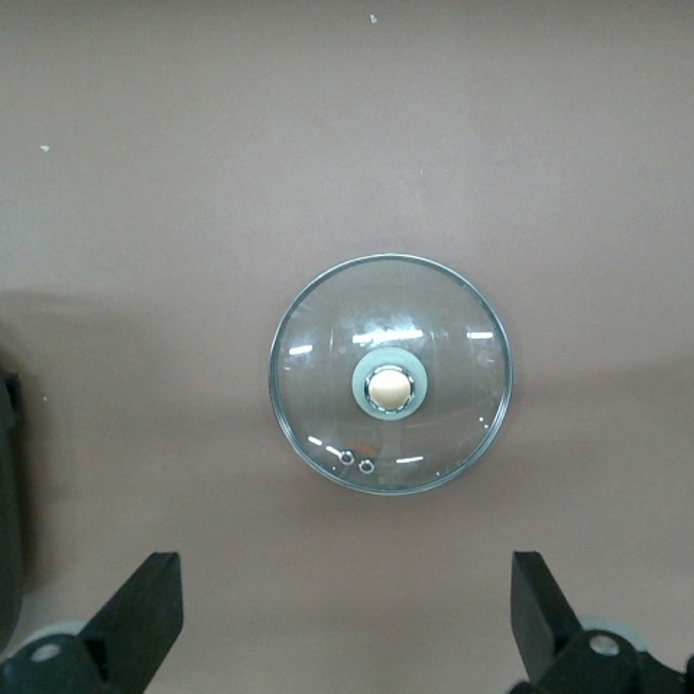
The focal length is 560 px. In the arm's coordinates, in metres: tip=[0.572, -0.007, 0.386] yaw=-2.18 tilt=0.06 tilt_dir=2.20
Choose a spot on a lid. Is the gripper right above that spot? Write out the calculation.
Lid: pixel (389, 357)
Where the gripper would land: (380, 359)
Error right in the image: about 0.009 m
Error up in the image: about 0.001 m
Image right, in the arm's axes = (cos(yaw), sin(yaw)) = (cos(-2.18), sin(-2.18)) = (-0.572, -0.820)
Image up, in the arm's axes = (-sin(yaw), cos(yaw)) = (0.820, -0.572)
Move = error right * image right + error up * image up = 0.009 * (-0.572, -0.820) + 0.001 * (0.820, -0.572) = (-0.004, -0.008) m
Target = tip + move = (0.572, -0.007) + (-0.004, -0.008) = (0.568, -0.015) m
Distance to move = sqrt((-0.004)^2 + (-0.008)^2) = 0.009 m
Lined up (within 0.02 m)? 0.009 < 0.02, so yes
